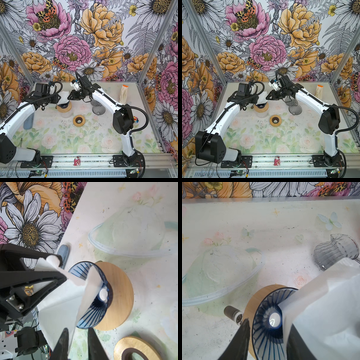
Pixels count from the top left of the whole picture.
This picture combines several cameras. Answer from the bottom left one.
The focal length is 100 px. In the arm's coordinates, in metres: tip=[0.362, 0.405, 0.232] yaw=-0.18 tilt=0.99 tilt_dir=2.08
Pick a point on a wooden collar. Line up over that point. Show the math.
Wooden collar: pixel (120, 290)
Where the gripper would land: (117, 319)
Gap right in the image ≈ 0.008 m
Gap up in the image ≈ 0.043 m
Image right, in the arm's axes = (cos(yaw), sin(yaw)) = (cos(-0.18), sin(-0.18)) = (0.984, -0.179)
Image up, in the arm's axes = (-sin(yaw), cos(yaw)) = (0.179, 0.984)
Move = gap right × image right + gap up × image up = 0.008 × (0.984, -0.179) + 0.043 × (0.179, 0.984) = (0.016, 0.041) m
Goal = tip + move = (0.362, 0.405) + (0.016, 0.041) = (0.378, 0.446) m
Distance to move = √(0.016² + 0.041²) = 0.044 m
Lined up before the move (within 0.02 m)? 0.044 ≥ 0.02, so no
